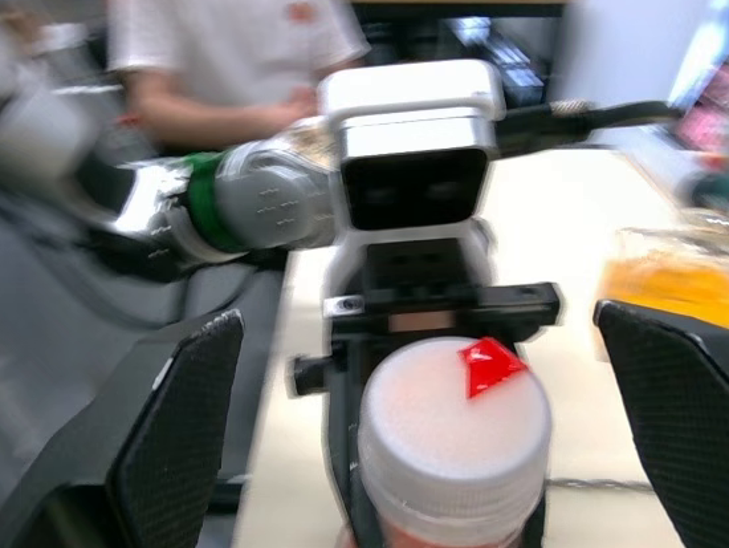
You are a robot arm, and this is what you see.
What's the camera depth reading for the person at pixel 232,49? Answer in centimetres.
93.4cm
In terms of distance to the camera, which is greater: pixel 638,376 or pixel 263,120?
Pixel 263,120
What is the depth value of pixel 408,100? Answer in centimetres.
13.2cm
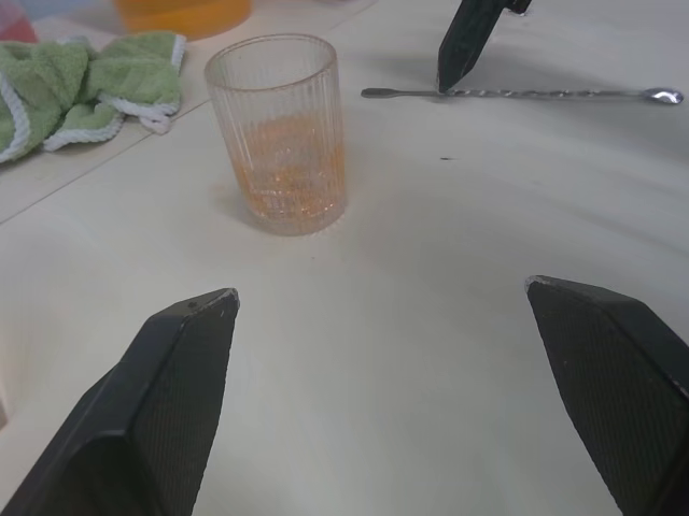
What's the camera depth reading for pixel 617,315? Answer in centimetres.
7.0cm
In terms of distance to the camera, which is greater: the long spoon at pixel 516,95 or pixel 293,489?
The long spoon at pixel 516,95
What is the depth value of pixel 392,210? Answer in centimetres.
26.8cm
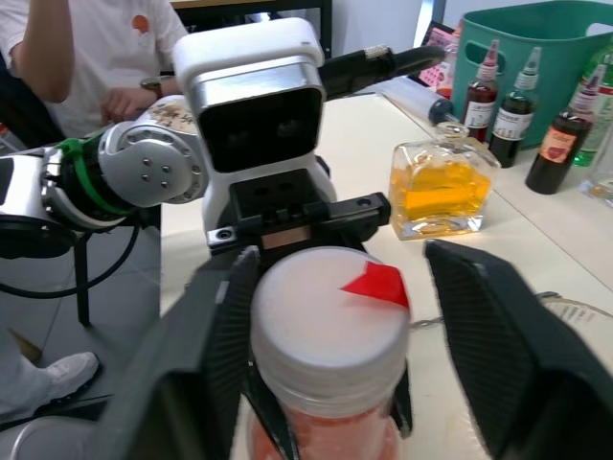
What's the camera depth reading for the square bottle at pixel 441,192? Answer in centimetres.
37.1cm
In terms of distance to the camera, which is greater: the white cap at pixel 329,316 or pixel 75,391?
Pixel 75,391
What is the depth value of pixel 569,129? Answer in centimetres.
40.8cm
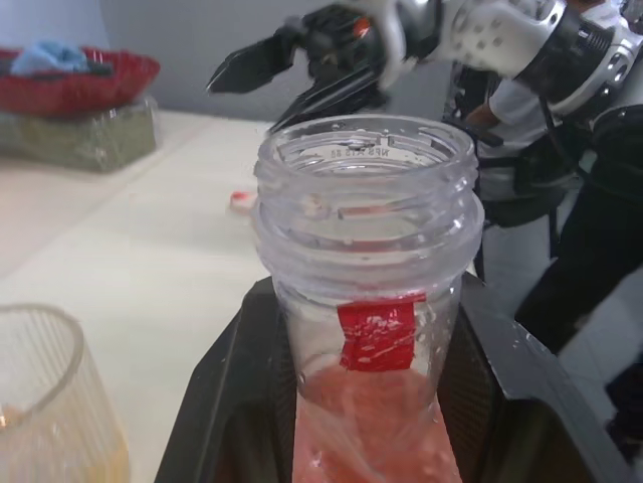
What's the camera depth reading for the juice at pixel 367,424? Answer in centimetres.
7.4cm
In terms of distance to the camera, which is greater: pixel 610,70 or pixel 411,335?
Pixel 610,70
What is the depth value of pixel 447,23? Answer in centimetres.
25.3cm
